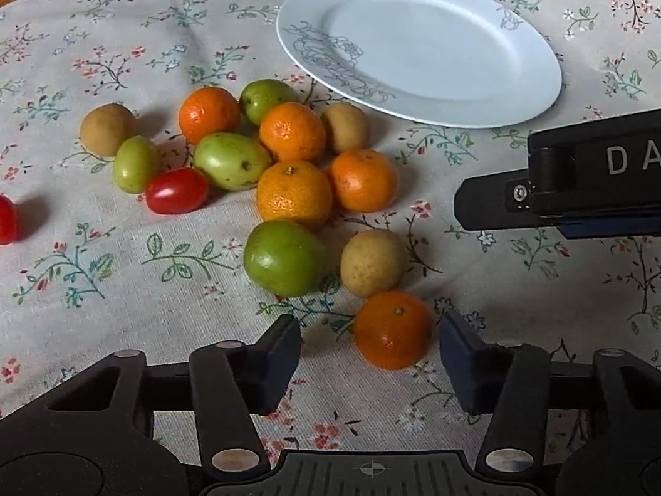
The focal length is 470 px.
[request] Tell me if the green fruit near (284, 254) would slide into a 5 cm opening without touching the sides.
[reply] Yes.
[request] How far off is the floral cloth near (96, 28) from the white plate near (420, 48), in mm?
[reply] 243
